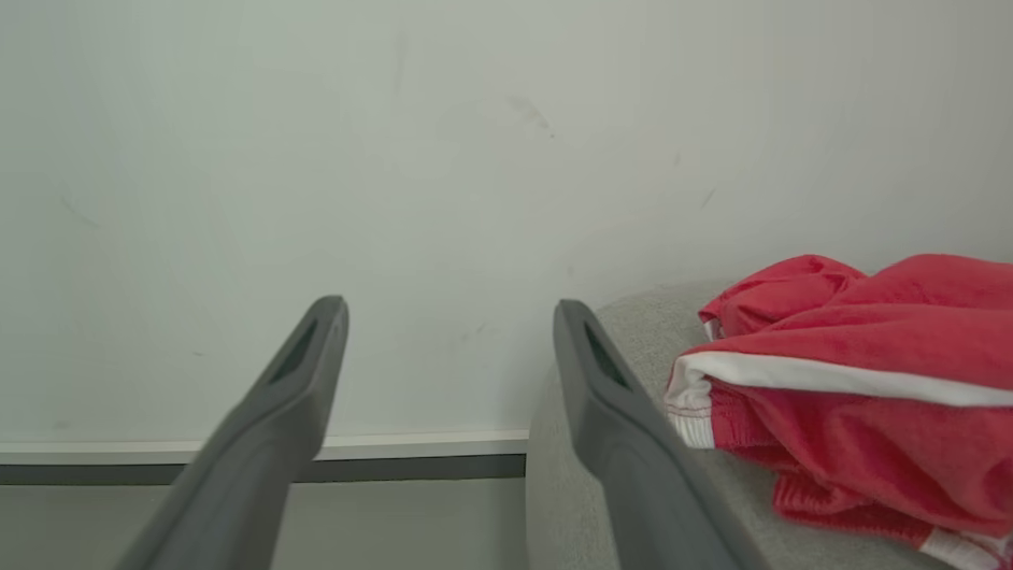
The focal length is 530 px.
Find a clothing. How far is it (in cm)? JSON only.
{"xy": [929, 385], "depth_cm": 14.6}
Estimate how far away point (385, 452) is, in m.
0.608
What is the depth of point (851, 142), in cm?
43.7
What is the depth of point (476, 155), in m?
0.450
